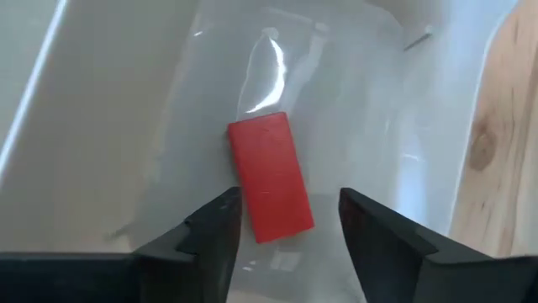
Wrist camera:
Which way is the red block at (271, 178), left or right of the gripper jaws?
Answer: left
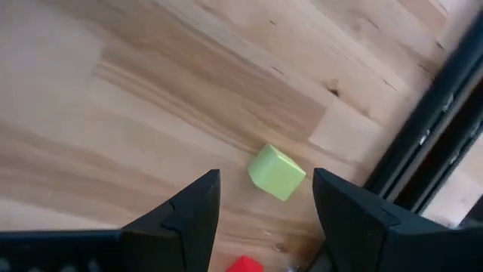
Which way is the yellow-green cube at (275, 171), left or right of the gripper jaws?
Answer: right
